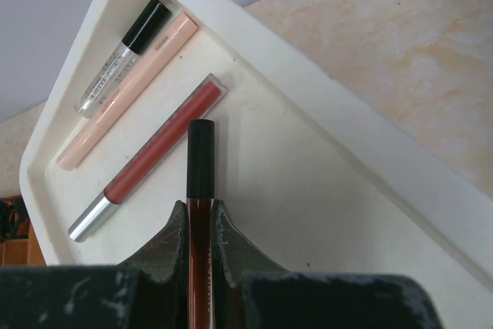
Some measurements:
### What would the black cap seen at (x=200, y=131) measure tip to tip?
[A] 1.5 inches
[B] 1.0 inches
A

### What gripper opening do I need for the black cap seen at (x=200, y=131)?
0.5 inches

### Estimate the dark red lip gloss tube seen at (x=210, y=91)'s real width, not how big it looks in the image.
0.5 inches

